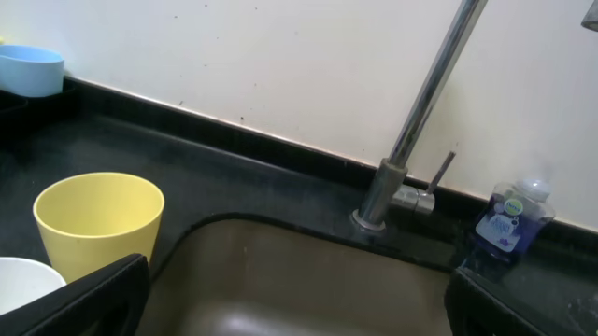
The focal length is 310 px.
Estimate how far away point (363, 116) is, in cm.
50.1
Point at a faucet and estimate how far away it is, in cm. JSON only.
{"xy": [389, 191], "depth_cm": 42.3}
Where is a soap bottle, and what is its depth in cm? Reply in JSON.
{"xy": [518, 214], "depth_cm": 46.2}
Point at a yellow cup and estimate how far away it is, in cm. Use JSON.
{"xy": [98, 208], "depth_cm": 25.2}
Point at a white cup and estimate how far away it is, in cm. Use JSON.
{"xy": [30, 279], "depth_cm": 20.1}
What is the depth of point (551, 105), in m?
0.484
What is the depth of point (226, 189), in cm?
42.8
